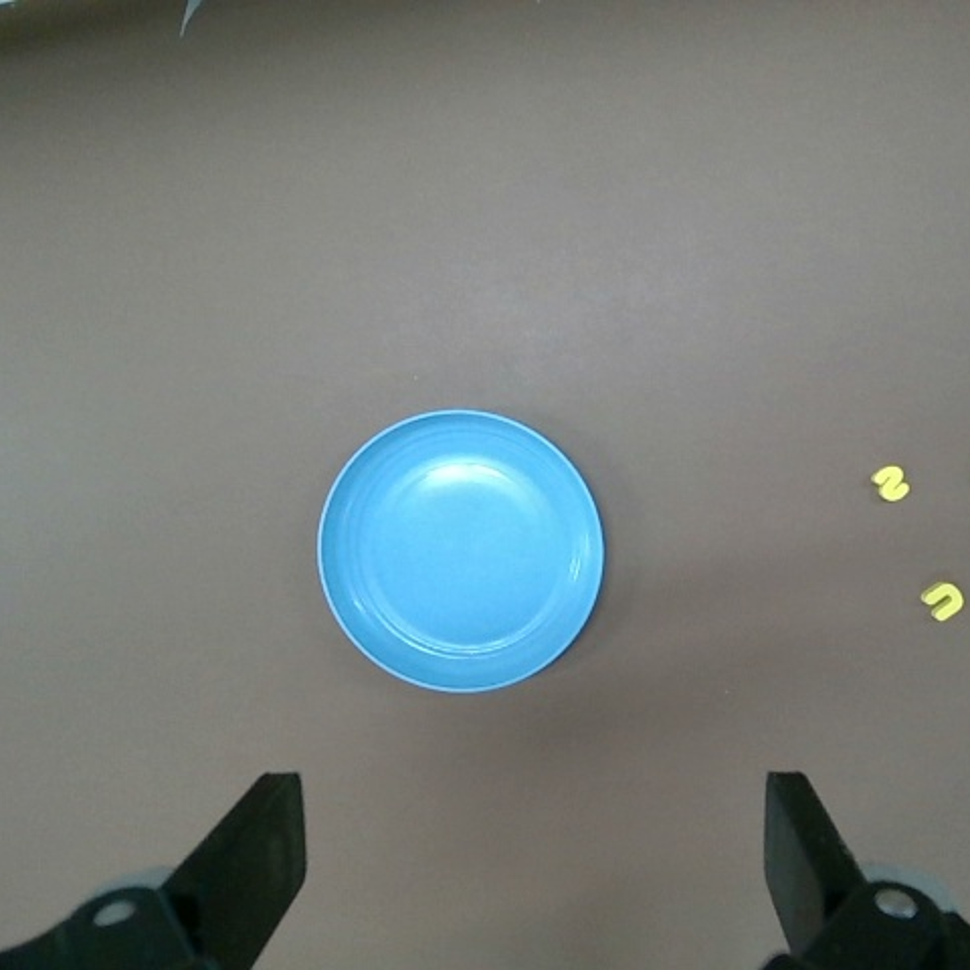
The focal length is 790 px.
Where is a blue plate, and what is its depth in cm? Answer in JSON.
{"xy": [461, 530], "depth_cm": 56.0}
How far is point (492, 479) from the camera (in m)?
0.557
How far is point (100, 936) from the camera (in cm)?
9.9
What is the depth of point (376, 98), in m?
0.542
